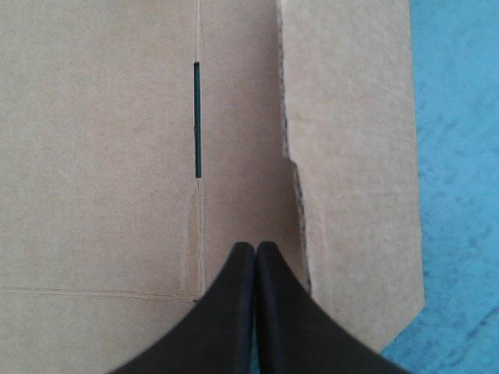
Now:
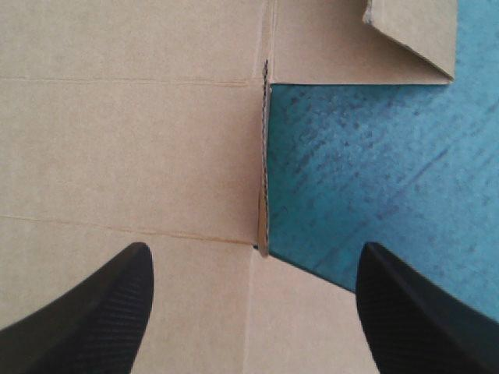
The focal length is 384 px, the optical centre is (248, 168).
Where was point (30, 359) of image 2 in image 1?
on the gripper
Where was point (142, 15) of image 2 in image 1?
[43, 208]
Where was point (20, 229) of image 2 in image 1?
out of view
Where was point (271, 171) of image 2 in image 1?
out of view
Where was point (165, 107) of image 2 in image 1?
[77, 325]
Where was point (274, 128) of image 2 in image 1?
hidden
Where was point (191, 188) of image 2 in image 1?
out of view
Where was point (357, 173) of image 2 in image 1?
out of view
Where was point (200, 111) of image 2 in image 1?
[120, 330]
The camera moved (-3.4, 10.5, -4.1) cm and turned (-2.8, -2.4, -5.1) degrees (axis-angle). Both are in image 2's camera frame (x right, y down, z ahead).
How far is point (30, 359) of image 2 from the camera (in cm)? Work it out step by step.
Match in image 1: it moves with the camera, so can't triangulate
Depth by eye ≈ 6.2 cm
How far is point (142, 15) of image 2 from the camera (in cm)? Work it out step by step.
Match in image 1: (43, 208)
Lens distortion: small
Without the rotation = (43, 208) rotated by (2.8, 2.4, 5.1) degrees = (62, 171)
Parallax in y = 171 − 15 = 156 px
Pixels from centre = 171 − 168 = 3 px
Depth = (focal length × move down − pixels from centre × move ahead) / parallax = (384 × 10.5 − 3 × (-4.1)) / 156 = (4032 − (-12.3)) / 156 = 4044.3 / 156 = 25.9 cm
